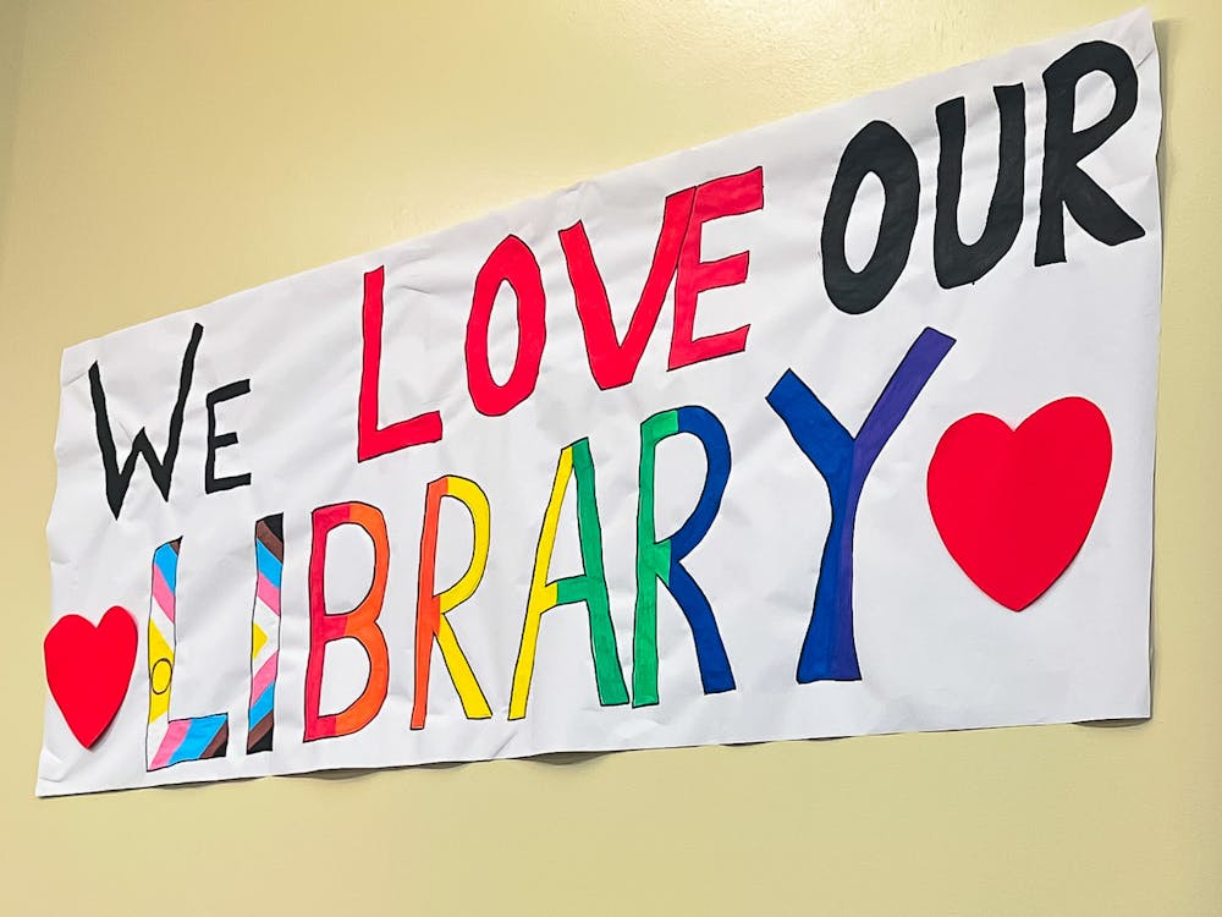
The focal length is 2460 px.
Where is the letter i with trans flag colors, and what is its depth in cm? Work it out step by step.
Position in the image: (265, 632)
Endpoints: (258, 750), (270, 517)
Span in pixels = √((270 - 258)² + (750 - 517)²) = 233 px
Actual span ≈ 40.7 cm
Distance = focal length · actual span / span in pixels = 2460 · 40.7 / 233 = 429.7 cm
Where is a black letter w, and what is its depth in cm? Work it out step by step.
Position in the image: (141, 437)
Endpoints: (111, 510), (197, 322)
Span in pixels = √((197 - 111)² + (510 - 322)²) = 207 px
Actual span ≈ 38.8 cm
Distance = focal length · actual span / span in pixels = 2460 · 38.8 / 207 = 461.1 cm
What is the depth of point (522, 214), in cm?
409.9
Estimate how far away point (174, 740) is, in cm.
440.0
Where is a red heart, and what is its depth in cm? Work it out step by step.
Position in the image: (1019, 495)
Endpoints: (970, 578), (1078, 397)
Span in pixels = √((1078 - 970)² + (578 - 397)²) = 211 px
Actual span ≈ 29.7 cm
Distance = focal length · actual span / span in pixels = 2460 · 29.7 / 211 = 346.3 cm
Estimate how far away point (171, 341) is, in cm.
462.3
